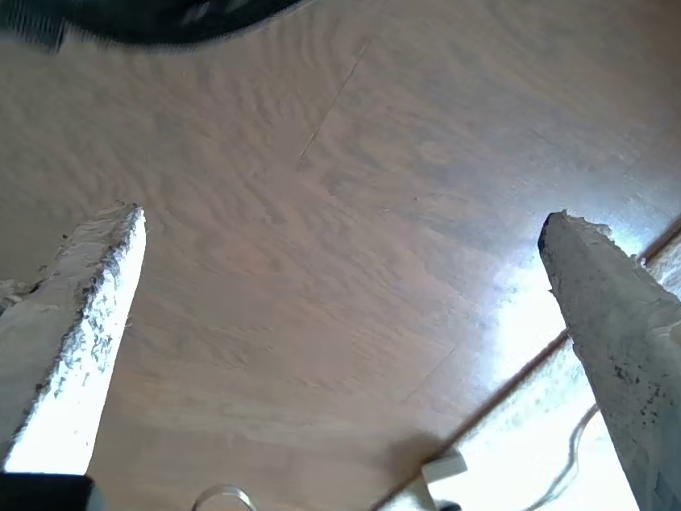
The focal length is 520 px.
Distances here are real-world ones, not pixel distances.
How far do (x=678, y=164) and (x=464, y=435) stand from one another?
48.4cm

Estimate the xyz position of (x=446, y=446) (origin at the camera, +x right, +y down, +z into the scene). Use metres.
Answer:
(0.166, 0.305, 0.837)

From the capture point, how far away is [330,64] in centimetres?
40.4

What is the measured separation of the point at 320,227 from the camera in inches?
19.52

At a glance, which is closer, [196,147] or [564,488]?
[196,147]

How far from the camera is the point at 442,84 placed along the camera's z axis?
43.8 centimetres

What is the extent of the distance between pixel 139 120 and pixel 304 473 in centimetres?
60.3

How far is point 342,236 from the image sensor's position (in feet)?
1.672

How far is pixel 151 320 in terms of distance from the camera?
0.516m

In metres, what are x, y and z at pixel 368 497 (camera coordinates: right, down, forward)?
(0.046, 0.414, 0.888)

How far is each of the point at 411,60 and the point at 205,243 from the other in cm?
23.7

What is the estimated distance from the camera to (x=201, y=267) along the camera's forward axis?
0.489 meters

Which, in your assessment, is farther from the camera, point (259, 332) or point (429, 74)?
point (259, 332)

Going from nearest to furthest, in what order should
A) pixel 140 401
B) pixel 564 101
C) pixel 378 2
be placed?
pixel 378 2
pixel 564 101
pixel 140 401

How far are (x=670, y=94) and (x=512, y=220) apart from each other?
17.7 cm

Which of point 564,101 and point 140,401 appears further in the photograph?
point 140,401

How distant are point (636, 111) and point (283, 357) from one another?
43.7 centimetres

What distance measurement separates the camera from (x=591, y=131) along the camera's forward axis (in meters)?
0.507

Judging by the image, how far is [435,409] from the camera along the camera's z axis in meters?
0.758

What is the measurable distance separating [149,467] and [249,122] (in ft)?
1.712

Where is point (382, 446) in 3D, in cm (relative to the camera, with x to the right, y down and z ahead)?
(6.2, 29.1, 79.2)

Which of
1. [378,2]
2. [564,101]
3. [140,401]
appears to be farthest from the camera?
[140,401]

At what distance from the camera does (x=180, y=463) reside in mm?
703
